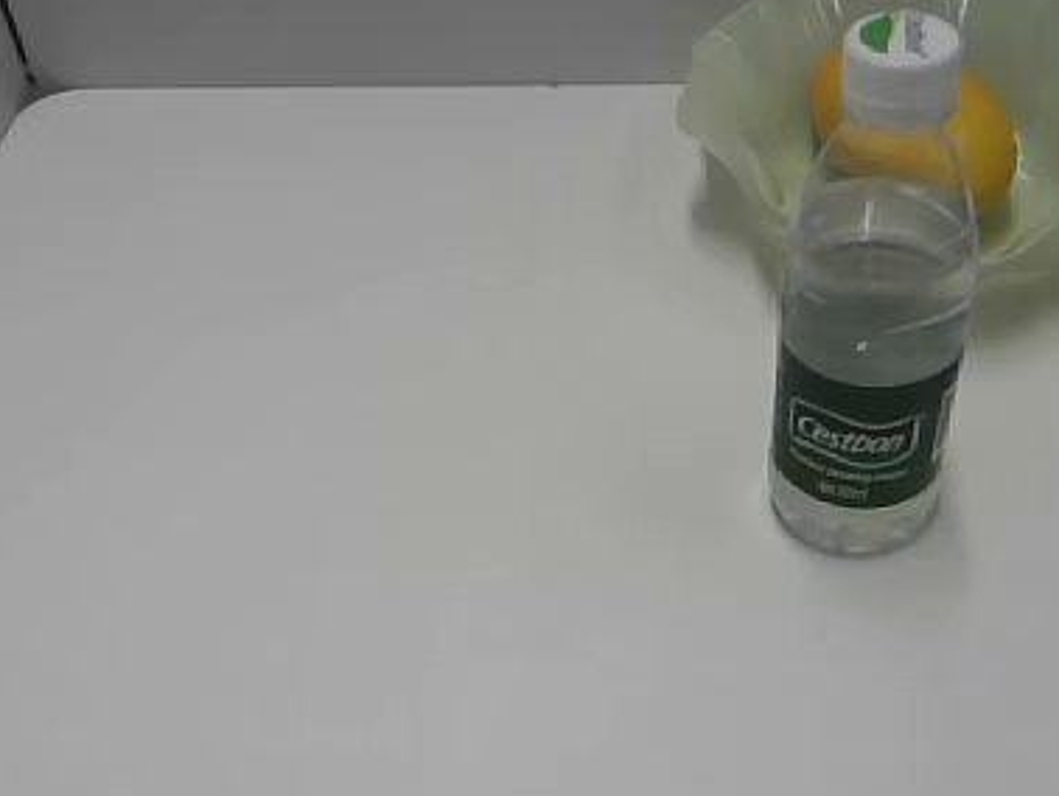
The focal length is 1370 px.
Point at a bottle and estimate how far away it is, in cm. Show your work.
Position in the image: (881, 256)
Opposite edges: (784, 273), (974, 292)
Size in pixels = sqrt((974 - 784)^2 + (292 - 273)^2) = 191 px
Physical size: about 5.6 cm
Distance = focal length * physical size / size in pixels = 1370 * 5.6 / 191 = 40.2 cm
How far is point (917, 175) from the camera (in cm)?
38.3
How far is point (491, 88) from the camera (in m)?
0.685
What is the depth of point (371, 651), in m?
0.448
